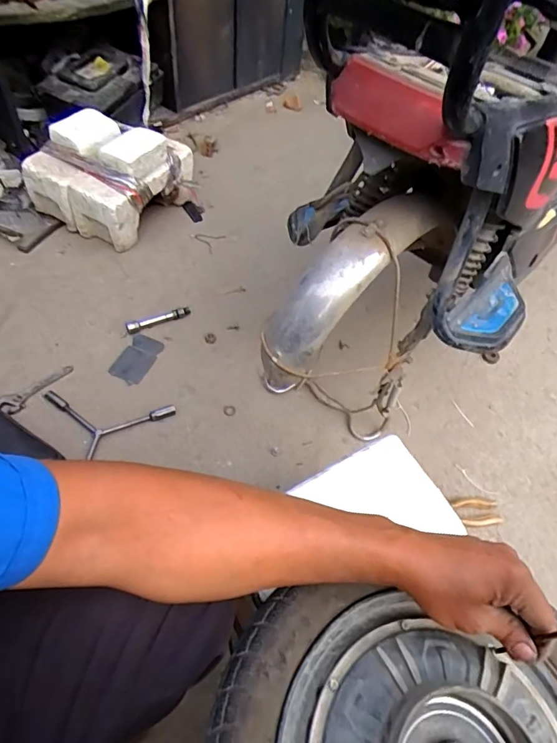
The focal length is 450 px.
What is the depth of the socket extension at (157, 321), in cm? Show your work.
Edge pixels: (125, 329), (191, 311)
Real size ~ 14.8 cm
Apparent size = sqrt((191 - 125)**2 + (329 - 311)**2) = 68 px
Depth = focal length * real size / apparent size = 450 * 14.8 / 68 = 97.9 cm
